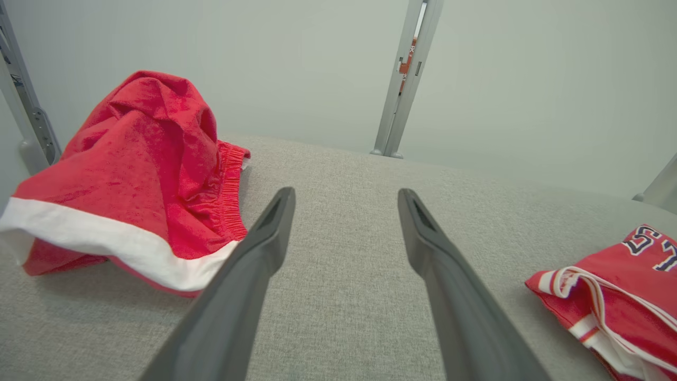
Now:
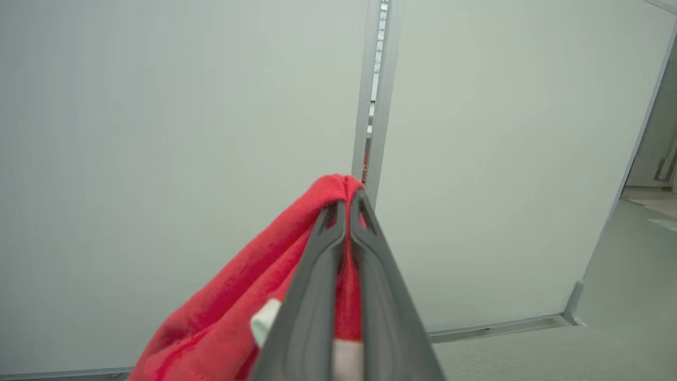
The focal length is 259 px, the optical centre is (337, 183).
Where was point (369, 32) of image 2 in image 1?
out of view
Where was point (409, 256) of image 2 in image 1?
[462, 103]
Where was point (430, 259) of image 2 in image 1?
[485, 112]
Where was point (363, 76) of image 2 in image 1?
out of view
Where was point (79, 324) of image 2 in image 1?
hidden
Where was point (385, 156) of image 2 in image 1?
out of view
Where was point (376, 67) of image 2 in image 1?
out of view
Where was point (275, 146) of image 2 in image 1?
out of view
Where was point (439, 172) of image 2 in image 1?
out of view
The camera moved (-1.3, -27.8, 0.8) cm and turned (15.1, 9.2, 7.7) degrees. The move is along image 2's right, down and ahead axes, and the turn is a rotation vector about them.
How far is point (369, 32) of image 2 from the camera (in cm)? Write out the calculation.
Match in image 1: out of view, so can't triangulate
Estimated depth ≈ 58.0 cm
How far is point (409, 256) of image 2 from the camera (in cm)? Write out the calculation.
Match in image 1: (462, 103)
Lens distortion: small
Corrected for the turn = (462, 103) rotated by (-15.1, -9.2, -7.7) degrees = (403, 164)
Disparity in y = 164 - 256 = -92 px
Pixels from centre = 164 - 183 = -19 px
Depth = (focal length · move down - pixels from centre · move ahead) / disparity = (259 · (-27.8) - (-19) · 0.8) / (-92) = (-7200.2 - (-15.2)) / (-92) = -7185 / (-92) = 78.1 cm
